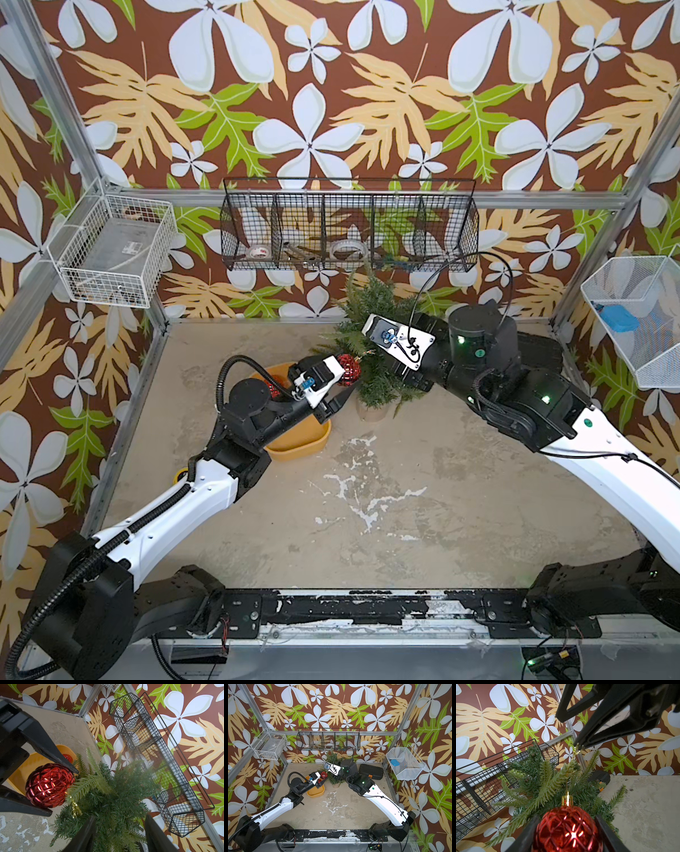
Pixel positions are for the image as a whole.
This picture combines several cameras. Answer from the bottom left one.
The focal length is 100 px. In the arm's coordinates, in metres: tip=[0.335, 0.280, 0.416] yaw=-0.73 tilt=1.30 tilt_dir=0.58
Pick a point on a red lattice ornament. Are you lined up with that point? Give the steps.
Red lattice ornament: at (49, 785)
Going straight down, the gripper lands at: (36, 845)
Offset right in the picture ≈ -0.065 m, ignoring height (the point only appears right of the landing spot because of the viewpoint)
Offset up in the picture ≈ 0.033 m
Picture right, in the arm's axes = (cos(yaw), sin(yaw)) = (cos(-0.73), sin(-0.73)) = (0.745, -0.667)
Picture up, in the arm's axes = (-sin(yaw), cos(yaw)) = (0.667, 0.745)
Move = offset right · picture right + offset up · picture up = -0.065 · (0.745, -0.667) + 0.033 · (0.667, 0.745) = (-0.026, 0.068) m
Goal = tip + move = (0.335, 0.280) + (-0.026, 0.068) = (0.309, 0.348) m
Length of the move = √((-0.026)² + 0.068²) = 0.073 m
Lined up (within 0.02 m)? 0.073 ≥ 0.02, so no
